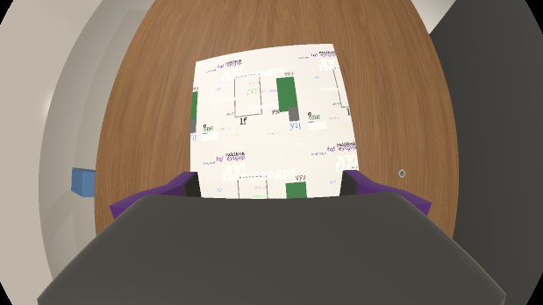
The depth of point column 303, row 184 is 0.21 meters.
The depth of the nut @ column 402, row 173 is 0.19 meters.
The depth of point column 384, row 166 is 0.20 meters.
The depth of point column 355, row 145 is 0.21 meters.
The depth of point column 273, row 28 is 0.25 meters.
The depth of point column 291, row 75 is 0.23 meters.
